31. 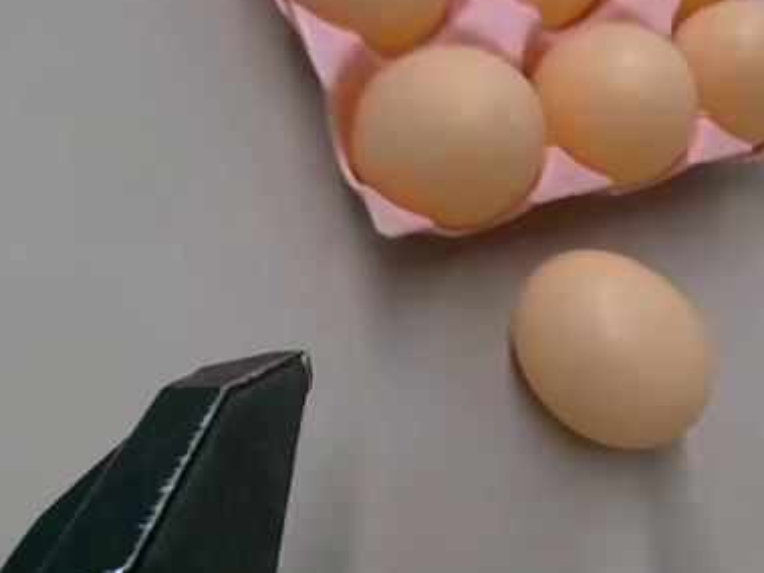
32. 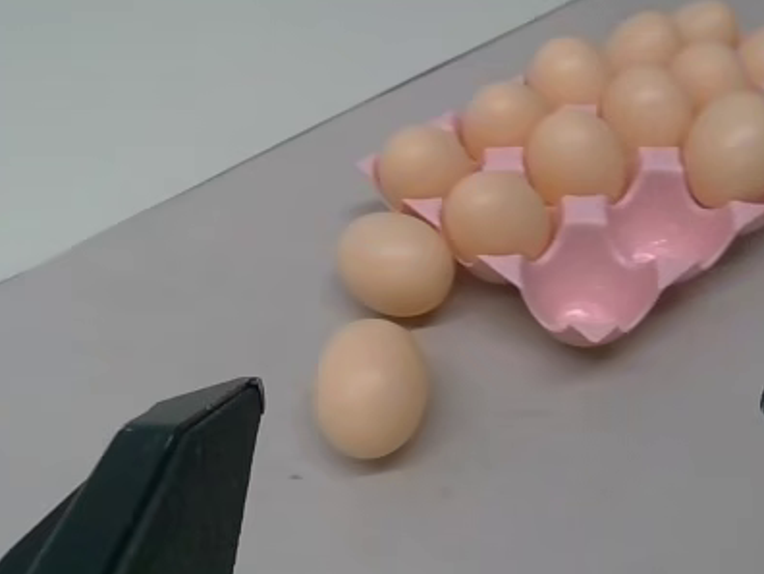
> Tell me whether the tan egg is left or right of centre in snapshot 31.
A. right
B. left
A
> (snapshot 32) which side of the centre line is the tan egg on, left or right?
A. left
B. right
B
